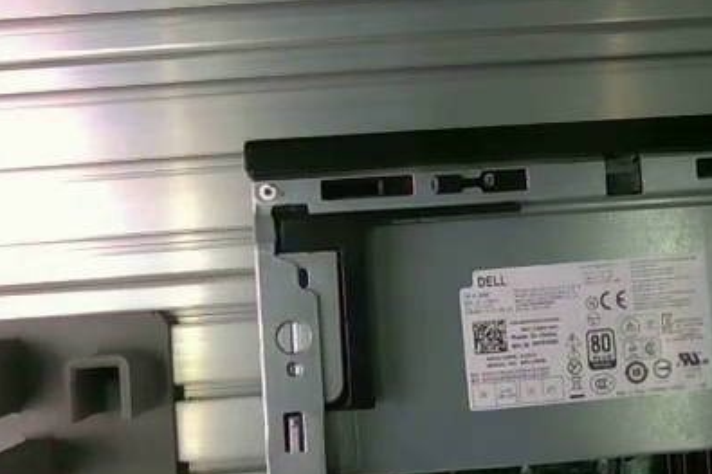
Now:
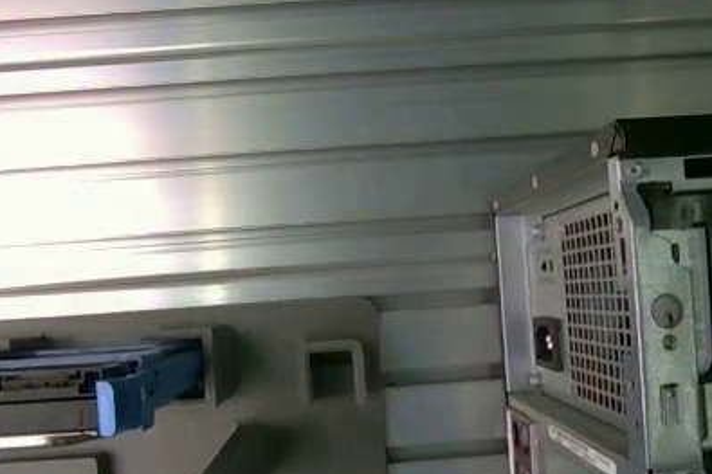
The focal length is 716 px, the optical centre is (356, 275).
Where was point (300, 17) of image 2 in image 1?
[95, 29]
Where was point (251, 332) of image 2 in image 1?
[38, 346]
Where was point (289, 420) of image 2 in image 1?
[78, 434]
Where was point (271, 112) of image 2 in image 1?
[65, 125]
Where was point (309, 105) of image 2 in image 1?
[103, 118]
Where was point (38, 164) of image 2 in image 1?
out of view
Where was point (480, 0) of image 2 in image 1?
[278, 11]
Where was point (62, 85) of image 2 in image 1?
out of view
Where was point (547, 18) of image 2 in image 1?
[346, 29]
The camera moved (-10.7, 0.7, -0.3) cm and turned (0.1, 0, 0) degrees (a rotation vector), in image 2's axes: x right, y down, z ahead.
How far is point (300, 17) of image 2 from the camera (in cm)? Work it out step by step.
Match in image 1: (95, 29)
Lens distortion: small
Without the rotation = (95, 29) rotated by (-0.1, 0, 0) degrees = (95, 30)
Disparity in x = 95 - 300 = -205 px
Pixels from centre = 95 - 356 = -261 px
Depth = (focal length · move right - pixels from centre · move ahead) / disparity = (716 · (-10.7) - (-261) · (-0.3)) / (-205) = (-7661.2 - 78.3) / (-205) = -7739.5 / (-205) = 37.8 cm
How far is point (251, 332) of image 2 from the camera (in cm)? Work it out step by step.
Match in image 1: (38, 346)
Lens distortion: small
Without the rotation = (38, 346) rotated by (-0.1, 0, 0) degrees = (38, 347)
Disparity in x = 38 - 251 = -213 px
Pixels from centre = 38 - 356 = -318 px
Depth = (focal length · move right - pixels from centre · move ahead) / disparity = (716 · (-10.7) - (-318) · (-0.3)) / (-213) = (-7661.2 - 95.4) / (-213) = -7756.6 / (-213) = 36.4 cm
